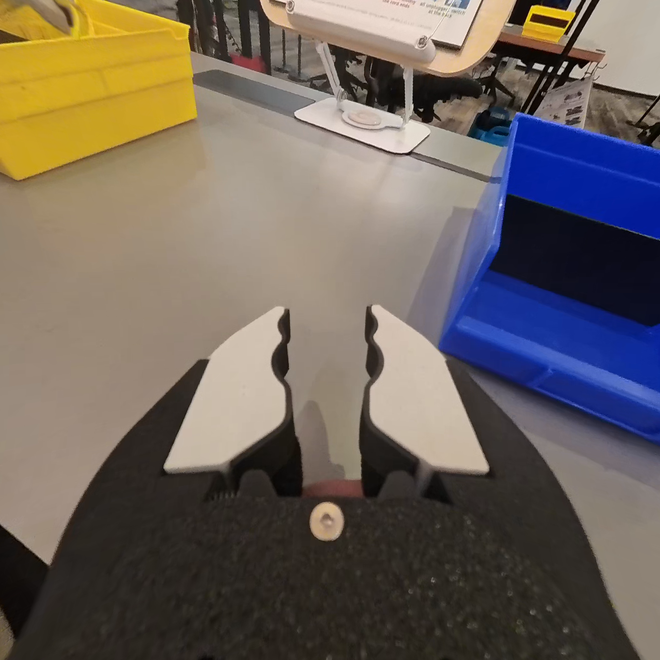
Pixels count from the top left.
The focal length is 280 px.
Query: How far into the scene is the spot at pixel column 146, row 107, counting from the camera?
Result: 367 millimetres
Query: Can you tell if the spot at pixel column 243, row 199 is more than 640 millimetres away from the camera? Return a boolean.
Result: false
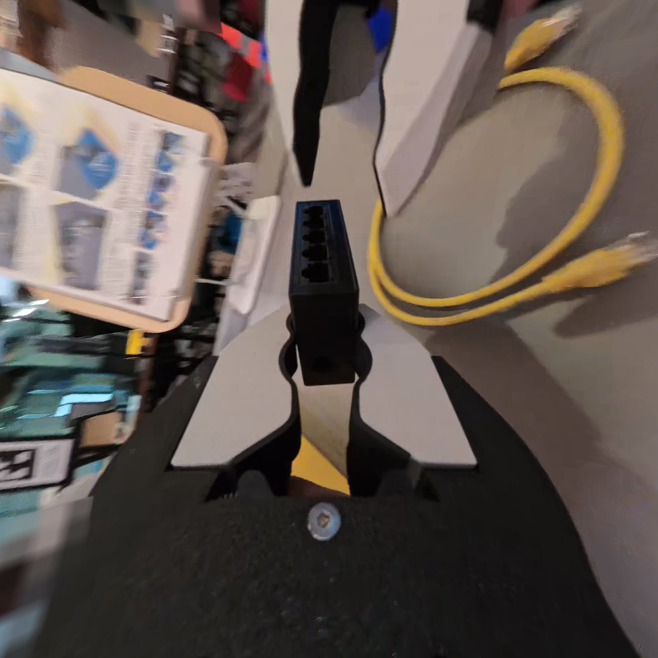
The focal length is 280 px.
Query: How far into the scene is the spot at pixel column 452, row 550, counting from the camera?
Result: 45 millimetres
Query: Can you tell if the spot at pixel column 52, row 48 is more than 3000 millimetres away from the camera? Return a boolean.
Result: true
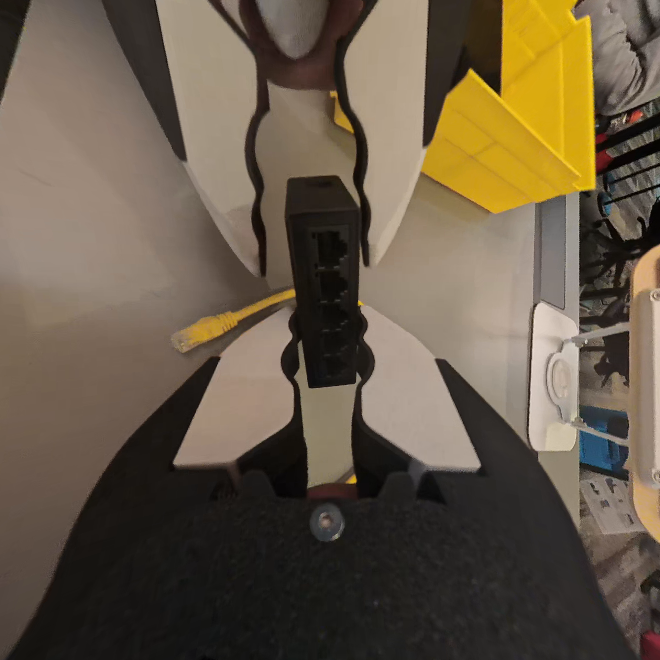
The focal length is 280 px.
Query: How far into the scene is the spot at pixel column 547, row 376, counting from the camera?
Result: 433 millimetres
Query: Can you tell if the spot at pixel column 455, row 160 is more than 620 millimetres away from the camera? Return a boolean.
Result: false
